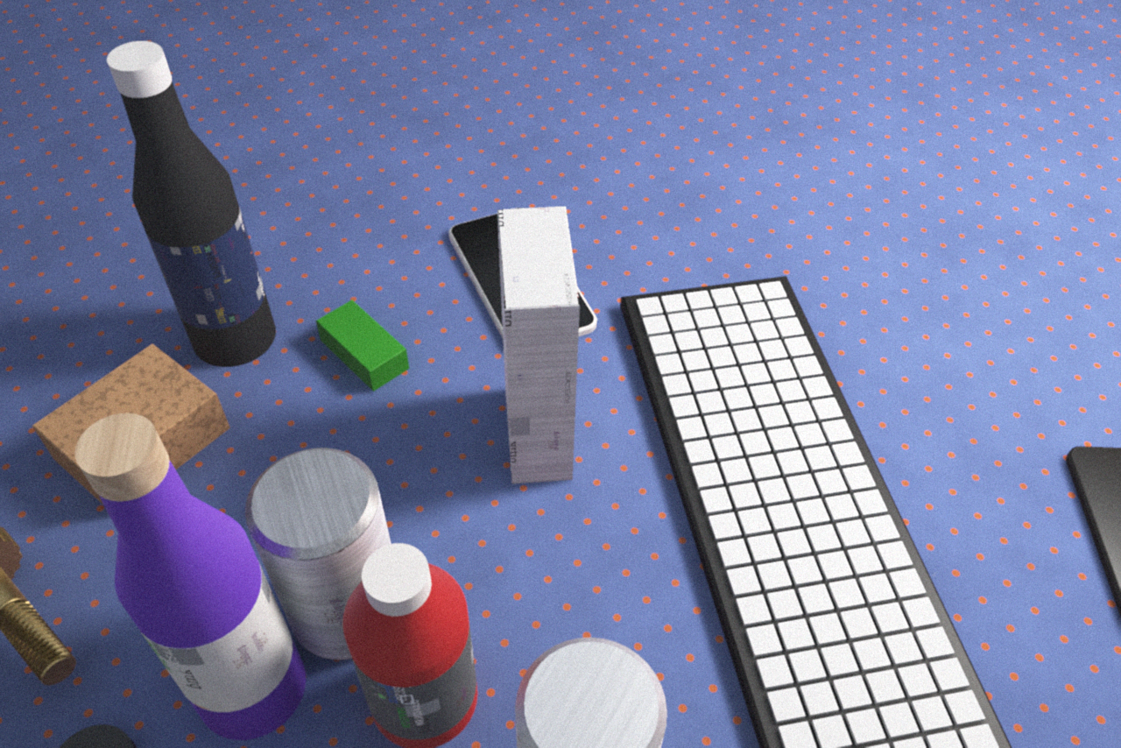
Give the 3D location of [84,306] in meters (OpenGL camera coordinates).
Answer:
(-0.358, 0.051, -0.744)

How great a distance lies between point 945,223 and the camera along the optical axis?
2.681ft

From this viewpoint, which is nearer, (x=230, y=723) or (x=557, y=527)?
(x=230, y=723)

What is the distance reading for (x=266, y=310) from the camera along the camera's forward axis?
704 millimetres

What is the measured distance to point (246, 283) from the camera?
666mm

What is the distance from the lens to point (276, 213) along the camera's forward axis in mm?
814

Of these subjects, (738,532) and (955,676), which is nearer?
(955,676)

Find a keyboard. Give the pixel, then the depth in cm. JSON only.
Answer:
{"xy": [800, 530], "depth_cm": 60.7}

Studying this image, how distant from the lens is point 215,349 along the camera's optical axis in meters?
0.692

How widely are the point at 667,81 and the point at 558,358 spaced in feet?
1.591

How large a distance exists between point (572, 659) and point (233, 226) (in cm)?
36.3

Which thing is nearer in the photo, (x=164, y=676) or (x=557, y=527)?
(x=164, y=676)

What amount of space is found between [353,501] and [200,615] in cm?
9.1

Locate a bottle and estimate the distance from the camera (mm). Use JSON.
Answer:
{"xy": [191, 216], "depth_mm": 603}

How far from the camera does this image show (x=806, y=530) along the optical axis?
610mm

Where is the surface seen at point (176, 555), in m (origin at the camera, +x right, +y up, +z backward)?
(-0.161, -0.076, -0.415)

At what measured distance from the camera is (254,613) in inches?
18.31

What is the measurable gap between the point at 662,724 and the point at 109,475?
247 millimetres

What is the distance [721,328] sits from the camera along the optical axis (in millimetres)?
714
